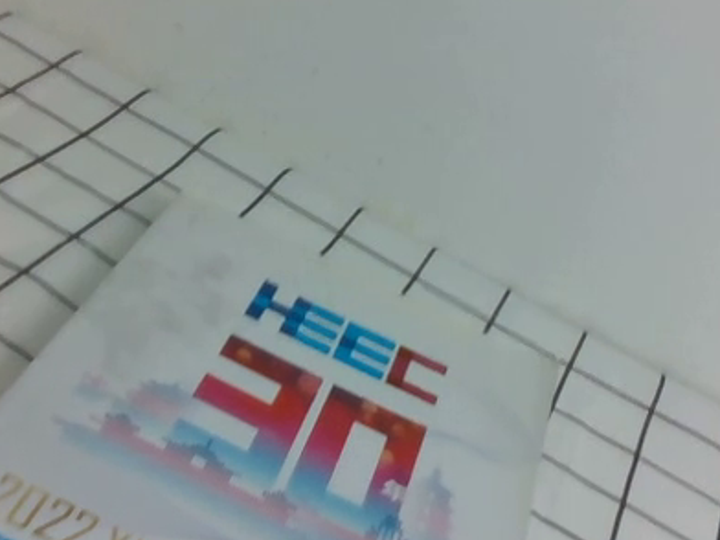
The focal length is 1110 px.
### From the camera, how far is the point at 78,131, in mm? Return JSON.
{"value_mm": 615}

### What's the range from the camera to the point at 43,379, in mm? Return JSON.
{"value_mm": 446}

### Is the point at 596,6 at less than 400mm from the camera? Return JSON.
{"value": false}

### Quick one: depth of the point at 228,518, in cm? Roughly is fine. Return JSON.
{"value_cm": 42}

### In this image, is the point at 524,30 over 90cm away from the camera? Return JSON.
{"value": false}

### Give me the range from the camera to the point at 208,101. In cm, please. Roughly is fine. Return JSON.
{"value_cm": 67}

